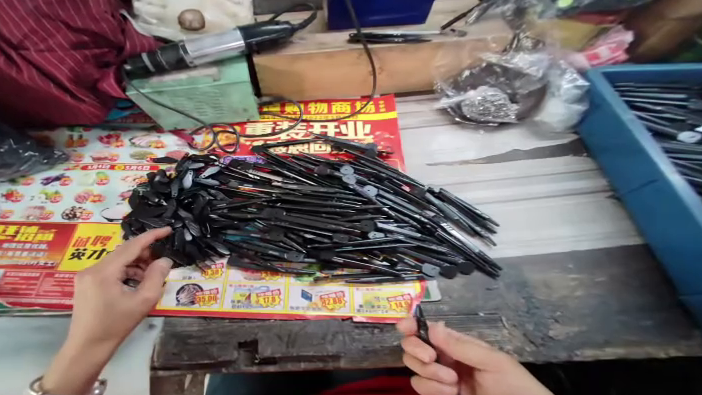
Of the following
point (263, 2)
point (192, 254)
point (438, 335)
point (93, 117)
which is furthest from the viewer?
point (263, 2)

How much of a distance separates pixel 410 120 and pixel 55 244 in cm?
52.5

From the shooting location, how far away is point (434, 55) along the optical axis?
0.448 metres

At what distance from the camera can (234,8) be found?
1.283 feet

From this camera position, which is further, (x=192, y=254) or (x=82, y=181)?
(x=82, y=181)

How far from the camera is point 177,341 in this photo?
0.272 metres

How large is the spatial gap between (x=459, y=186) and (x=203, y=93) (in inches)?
14.39

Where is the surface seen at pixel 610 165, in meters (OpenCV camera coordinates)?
(0.307, -0.052, 0.449)

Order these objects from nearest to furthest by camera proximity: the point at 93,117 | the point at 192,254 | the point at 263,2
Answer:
the point at 192,254 → the point at 93,117 → the point at 263,2

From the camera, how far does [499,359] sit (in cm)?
25.8

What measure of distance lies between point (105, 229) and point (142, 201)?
0.065m

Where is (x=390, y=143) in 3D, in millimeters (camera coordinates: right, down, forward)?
(51, -101, 465)

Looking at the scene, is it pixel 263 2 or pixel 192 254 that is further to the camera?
pixel 263 2

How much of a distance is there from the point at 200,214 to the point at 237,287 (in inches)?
4.91

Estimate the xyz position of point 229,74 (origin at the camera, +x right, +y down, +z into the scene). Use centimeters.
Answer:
(-15.6, -20.8, 38.1)

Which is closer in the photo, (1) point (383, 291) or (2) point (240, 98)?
(1) point (383, 291)

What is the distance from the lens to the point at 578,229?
0.419 meters

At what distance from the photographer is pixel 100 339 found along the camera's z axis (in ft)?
0.692

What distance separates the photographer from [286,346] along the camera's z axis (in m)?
0.284

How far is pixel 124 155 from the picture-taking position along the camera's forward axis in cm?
40.4

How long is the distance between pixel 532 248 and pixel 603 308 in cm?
9.4

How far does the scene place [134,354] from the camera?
10.68 inches

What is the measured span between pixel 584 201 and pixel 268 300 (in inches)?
16.12
